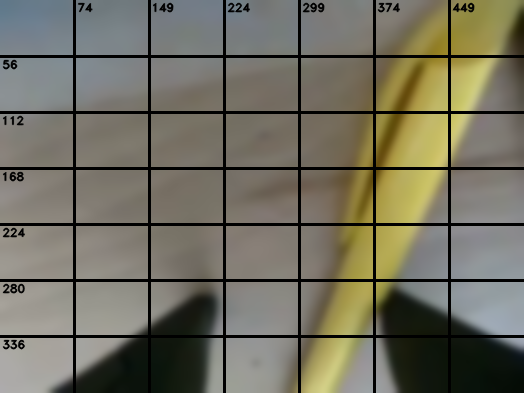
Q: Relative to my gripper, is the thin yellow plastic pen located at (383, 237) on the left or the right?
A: Right.
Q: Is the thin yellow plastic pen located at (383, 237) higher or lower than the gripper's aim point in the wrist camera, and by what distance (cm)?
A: Up 2.2 cm.
